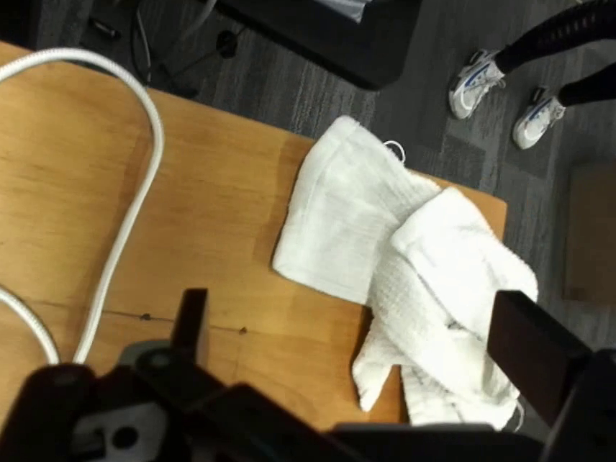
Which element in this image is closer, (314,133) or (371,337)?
(371,337)

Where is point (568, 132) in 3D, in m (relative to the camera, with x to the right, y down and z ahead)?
(0.945, -0.359, 2.047)

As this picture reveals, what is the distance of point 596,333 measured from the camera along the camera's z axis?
2.129m

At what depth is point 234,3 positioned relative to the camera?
1.092 feet

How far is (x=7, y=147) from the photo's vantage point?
0.945 feet

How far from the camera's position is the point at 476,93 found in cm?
173.1

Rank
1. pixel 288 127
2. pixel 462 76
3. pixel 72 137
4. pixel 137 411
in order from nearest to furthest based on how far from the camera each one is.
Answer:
pixel 137 411
pixel 72 137
pixel 288 127
pixel 462 76

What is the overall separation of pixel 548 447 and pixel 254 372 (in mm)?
294

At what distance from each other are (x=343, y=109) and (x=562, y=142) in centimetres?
95.5

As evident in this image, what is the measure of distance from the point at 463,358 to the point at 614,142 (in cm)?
212.3

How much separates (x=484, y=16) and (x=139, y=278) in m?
1.806

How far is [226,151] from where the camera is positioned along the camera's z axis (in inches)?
13.91

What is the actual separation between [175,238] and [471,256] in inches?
8.88

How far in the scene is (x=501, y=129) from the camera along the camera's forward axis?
6.132 feet

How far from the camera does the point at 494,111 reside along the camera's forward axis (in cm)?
185.6

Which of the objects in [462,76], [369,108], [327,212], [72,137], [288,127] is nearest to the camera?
[72,137]

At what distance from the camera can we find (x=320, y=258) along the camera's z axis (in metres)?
0.383

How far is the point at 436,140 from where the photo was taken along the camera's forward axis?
5.657 ft

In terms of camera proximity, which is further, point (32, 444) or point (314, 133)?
point (314, 133)

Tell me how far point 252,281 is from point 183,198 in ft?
0.244

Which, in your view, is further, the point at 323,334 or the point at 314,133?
the point at 314,133

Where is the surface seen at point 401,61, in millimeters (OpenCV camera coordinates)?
(69, -126, 403)

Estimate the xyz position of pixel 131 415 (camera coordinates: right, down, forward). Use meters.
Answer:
(-0.037, 0.039, 0.108)
